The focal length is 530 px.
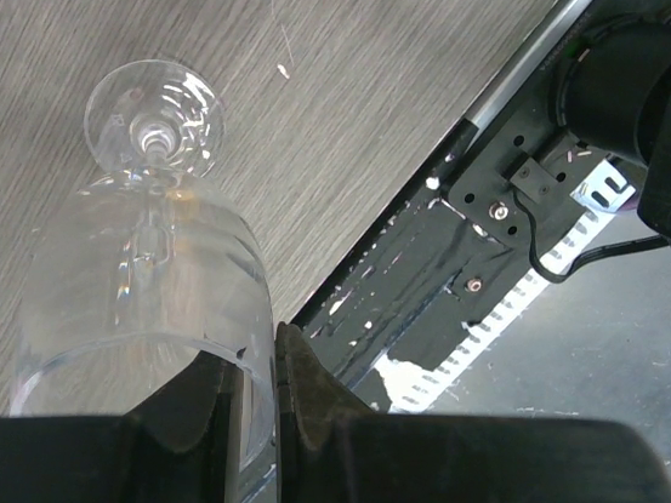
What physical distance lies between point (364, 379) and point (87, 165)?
23.1 centimetres

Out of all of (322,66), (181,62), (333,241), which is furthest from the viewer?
(333,241)

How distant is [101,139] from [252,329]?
0.17 meters

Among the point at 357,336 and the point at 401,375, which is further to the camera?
the point at 401,375

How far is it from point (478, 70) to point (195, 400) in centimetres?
25.9

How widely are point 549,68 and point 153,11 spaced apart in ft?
0.67

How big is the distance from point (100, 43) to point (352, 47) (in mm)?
121

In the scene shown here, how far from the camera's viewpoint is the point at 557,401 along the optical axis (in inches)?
17.37

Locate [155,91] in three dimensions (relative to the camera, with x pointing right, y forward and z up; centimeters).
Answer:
(-8.7, 24.5, 7.8)

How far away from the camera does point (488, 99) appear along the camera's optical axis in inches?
11.80

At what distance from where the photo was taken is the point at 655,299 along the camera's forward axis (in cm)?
41.2

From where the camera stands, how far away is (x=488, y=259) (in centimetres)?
34.9

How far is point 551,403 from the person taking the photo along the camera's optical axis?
1.442 feet

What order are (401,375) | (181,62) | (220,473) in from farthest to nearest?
(401,375), (181,62), (220,473)

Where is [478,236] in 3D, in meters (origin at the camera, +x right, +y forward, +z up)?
(0.087, 0.340, 0.009)

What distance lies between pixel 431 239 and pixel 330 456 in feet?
0.97

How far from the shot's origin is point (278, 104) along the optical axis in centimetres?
26.7

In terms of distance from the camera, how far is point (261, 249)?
0.30m

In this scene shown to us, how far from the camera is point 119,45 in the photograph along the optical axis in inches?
9.14

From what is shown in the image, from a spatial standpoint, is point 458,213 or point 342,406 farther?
point 458,213

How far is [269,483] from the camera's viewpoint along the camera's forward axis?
397 mm

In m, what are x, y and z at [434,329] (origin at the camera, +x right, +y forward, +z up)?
(0.066, 0.365, -0.053)

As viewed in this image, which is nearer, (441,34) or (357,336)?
(441,34)
